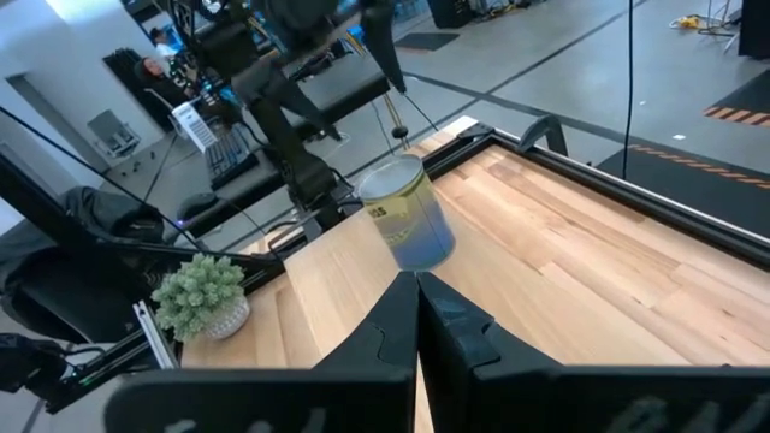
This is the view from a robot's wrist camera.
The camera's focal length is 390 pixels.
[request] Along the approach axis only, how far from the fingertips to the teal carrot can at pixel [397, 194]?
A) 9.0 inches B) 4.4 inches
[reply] A) 9.0 inches
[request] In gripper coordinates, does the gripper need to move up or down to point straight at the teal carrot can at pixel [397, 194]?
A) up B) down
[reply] B) down
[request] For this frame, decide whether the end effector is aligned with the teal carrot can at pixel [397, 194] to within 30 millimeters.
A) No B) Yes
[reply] A) No
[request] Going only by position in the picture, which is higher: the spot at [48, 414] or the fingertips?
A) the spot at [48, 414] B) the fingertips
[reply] B) the fingertips
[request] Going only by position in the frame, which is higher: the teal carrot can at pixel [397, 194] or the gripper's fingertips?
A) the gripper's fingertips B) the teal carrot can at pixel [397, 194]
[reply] B) the teal carrot can at pixel [397, 194]
